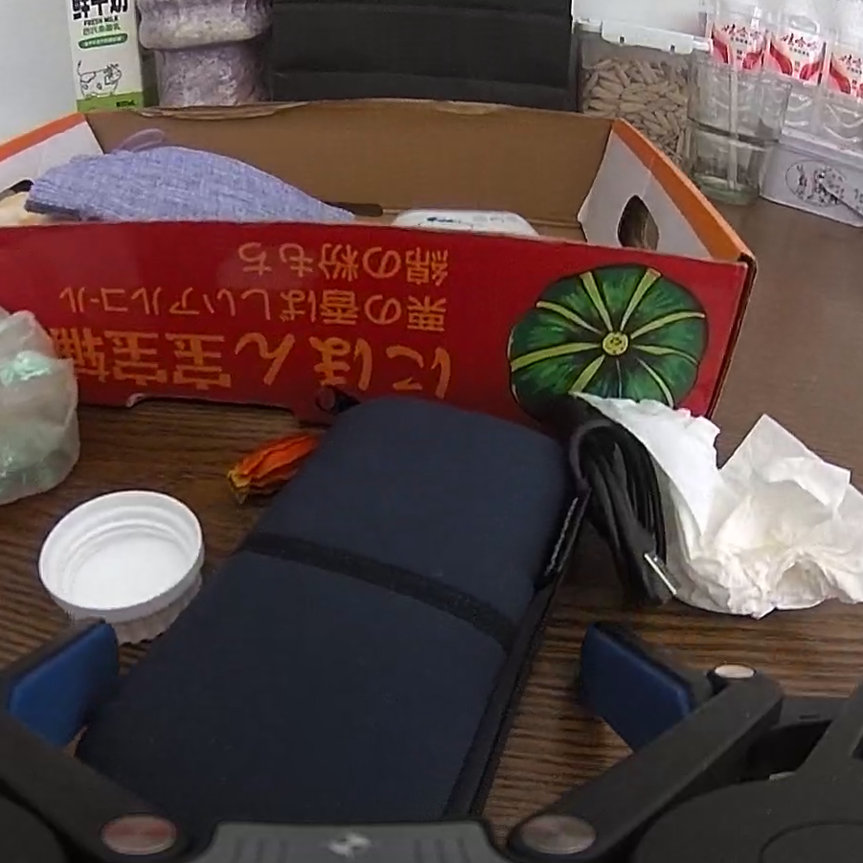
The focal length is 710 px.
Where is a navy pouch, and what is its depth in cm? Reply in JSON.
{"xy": [352, 590], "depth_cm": 14.0}
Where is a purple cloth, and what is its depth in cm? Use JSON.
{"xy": [170, 188], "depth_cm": 27.0}
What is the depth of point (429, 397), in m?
0.218
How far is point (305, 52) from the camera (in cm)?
54.7
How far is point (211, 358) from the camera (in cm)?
22.2
